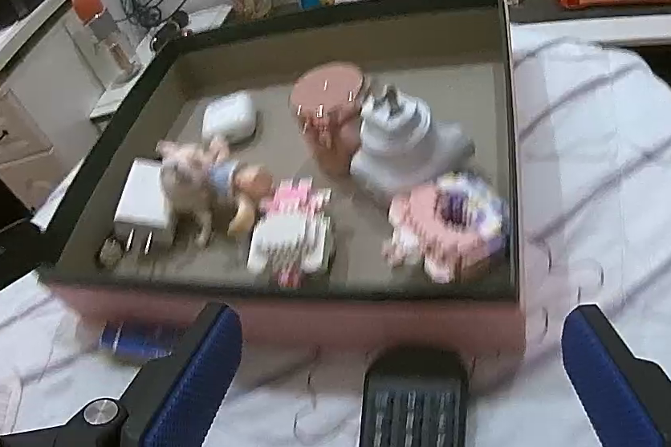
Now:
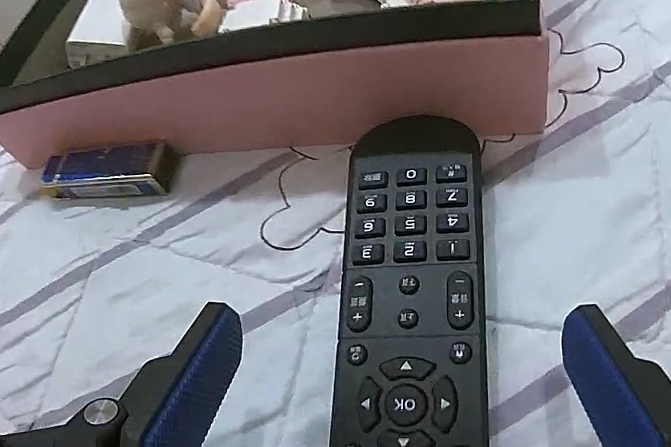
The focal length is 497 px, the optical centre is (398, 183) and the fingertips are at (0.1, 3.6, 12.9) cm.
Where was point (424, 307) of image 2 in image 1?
out of view
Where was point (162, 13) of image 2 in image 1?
[201, 201]
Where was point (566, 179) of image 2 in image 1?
[536, 400]
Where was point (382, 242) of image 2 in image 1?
out of view
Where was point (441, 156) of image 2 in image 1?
[435, 381]
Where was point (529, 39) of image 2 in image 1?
[509, 309]
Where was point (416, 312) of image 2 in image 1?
out of view
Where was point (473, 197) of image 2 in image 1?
[458, 421]
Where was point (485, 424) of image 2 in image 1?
out of view
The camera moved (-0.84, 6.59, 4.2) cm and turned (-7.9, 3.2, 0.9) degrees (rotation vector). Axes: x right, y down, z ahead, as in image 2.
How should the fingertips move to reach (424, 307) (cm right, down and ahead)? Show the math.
In image 1: out of view, so can't triangulate
Depth by eye ≈ 13.9 cm
Right of the camera = (x − centre x) × depth / focal length = (424 − 398) × 13.9 / 497 = 0.7 cm
Down from the camera = (y − centre y) × depth / focal length = (307 − 183) × 13.9 / 497 = 3.5 cm
From the fingertips = (right, down, depth) − fingertips = (0.7, 3.5, 13.9) − (0.1, 3.6, 12.9) = (0.6, -0.1, 1.0) cm
Would the fingertips close on that exact spot? maybe
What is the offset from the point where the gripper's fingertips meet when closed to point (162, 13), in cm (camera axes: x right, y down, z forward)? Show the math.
In image 1: (201, 201)
Lens distortion: too large to triangulate
Depth by eye ≈ 23.6 cm
Right of the camera ≈ -12.8 cm
Down from the camera ≈ -9.2 cm
From the fingertips = (right, down, depth) − fingertips = (-12.8, -9.2, 23.6) − (0.1, 3.6, 12.9) = (-12.9, -12.8, 10.7) cm
Would the fingertips close on that exact spot? no
